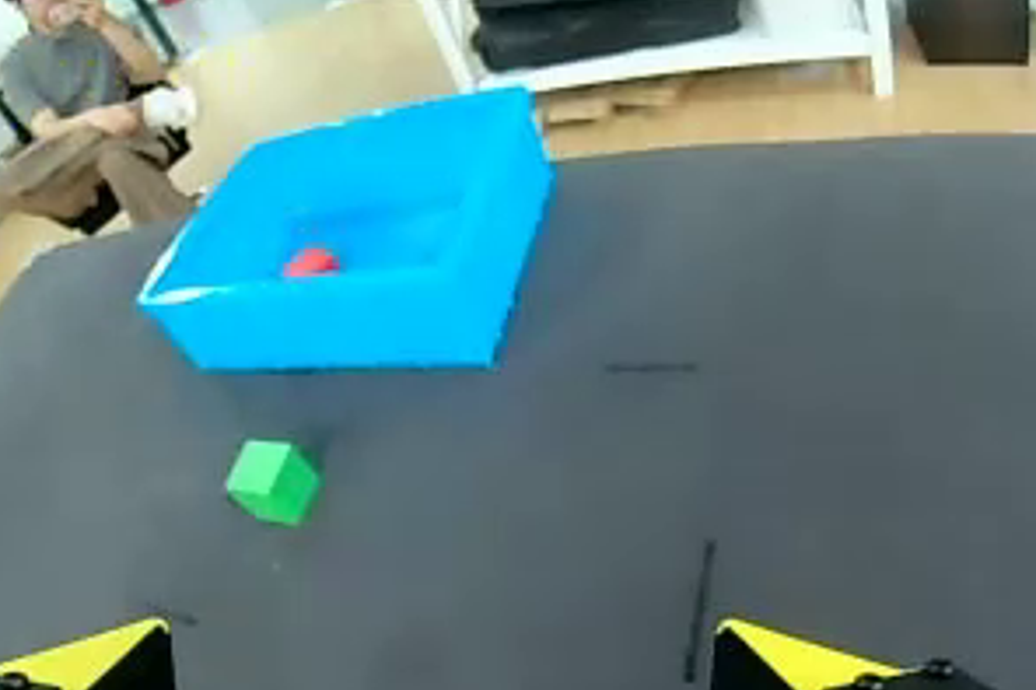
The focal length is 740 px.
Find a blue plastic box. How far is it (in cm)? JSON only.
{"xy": [421, 299], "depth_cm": 35.1}
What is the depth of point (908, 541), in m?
0.242
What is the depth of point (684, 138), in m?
1.683
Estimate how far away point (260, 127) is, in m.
2.677
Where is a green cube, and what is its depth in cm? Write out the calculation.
Location: (271, 481)
Edges: (234, 467), (317, 495)
Apparent size = √((317 − 234)² + (495 − 467)²) = 88 px
Actual size ≈ 4.5 cm
Depth = focal length × actual size ÷ apparent size = 740 × 4.5 ÷ 88 = 37.8 cm
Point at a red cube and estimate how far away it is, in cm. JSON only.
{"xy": [306, 257], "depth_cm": 45.9}
